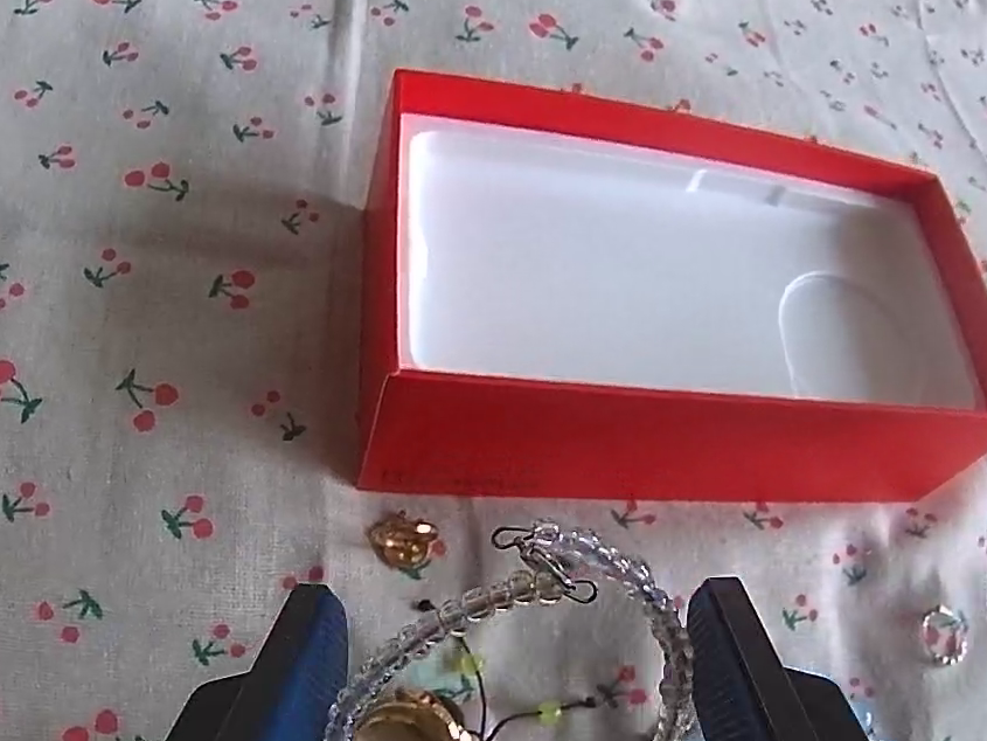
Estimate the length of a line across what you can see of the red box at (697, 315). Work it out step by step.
True size ≈ 10.9 cm
Endpoints: (690, 499), (705, 119)
Size in the image = √((705 - 690)² + (499 - 119)²) = 380 px
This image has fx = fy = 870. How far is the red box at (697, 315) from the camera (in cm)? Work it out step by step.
Depth = focal length · true size / size in the image = 870 · 10.9 / 380 = 25.0 cm
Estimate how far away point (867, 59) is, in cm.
38.5
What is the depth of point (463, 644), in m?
0.202
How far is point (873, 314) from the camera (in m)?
0.252
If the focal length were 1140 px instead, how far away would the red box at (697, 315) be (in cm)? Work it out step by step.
Depth = focal length · true size / size in the image = 1140 · 10.9 / 380 = 32.7 cm
